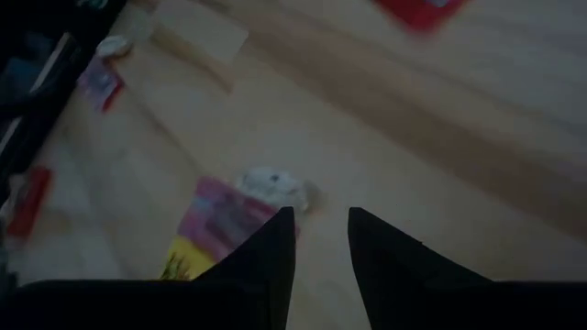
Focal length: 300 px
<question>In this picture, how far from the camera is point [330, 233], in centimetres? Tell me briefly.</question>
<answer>Close to 19.9cm.</answer>
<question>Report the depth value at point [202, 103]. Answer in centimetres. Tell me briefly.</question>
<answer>30.3cm, roughly.</answer>
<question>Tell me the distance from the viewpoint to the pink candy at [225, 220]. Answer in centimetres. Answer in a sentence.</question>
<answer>That's 24.4cm.</answer>
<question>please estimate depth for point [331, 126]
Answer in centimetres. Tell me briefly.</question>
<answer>22.0cm.</answer>
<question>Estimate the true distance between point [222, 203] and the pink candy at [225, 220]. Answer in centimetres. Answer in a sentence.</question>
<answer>I get 1.5cm.</answer>
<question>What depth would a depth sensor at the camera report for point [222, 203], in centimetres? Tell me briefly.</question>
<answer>25.0cm, roughly.</answer>
